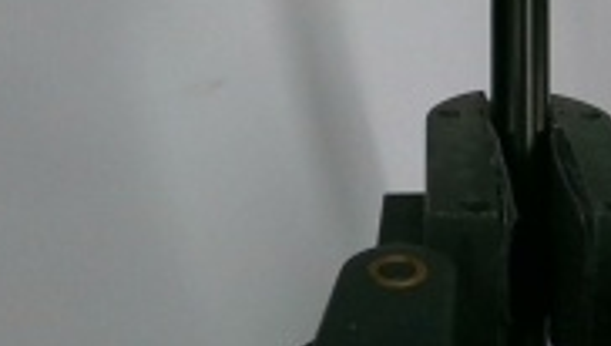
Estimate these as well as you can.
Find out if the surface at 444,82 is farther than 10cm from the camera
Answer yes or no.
yes
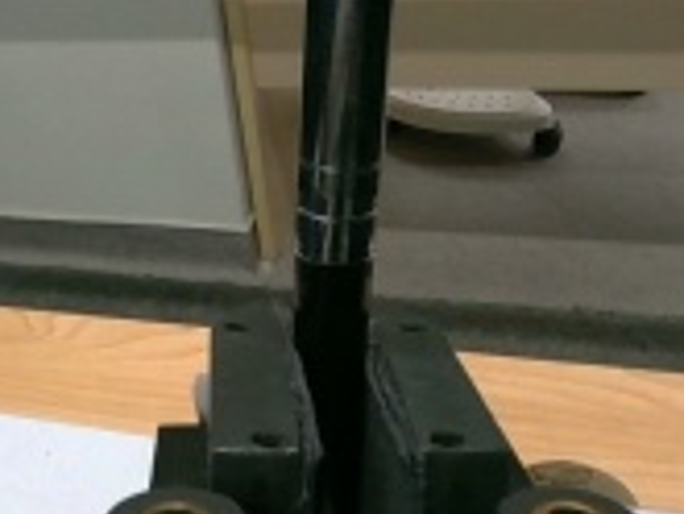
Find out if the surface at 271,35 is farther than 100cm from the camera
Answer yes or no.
yes
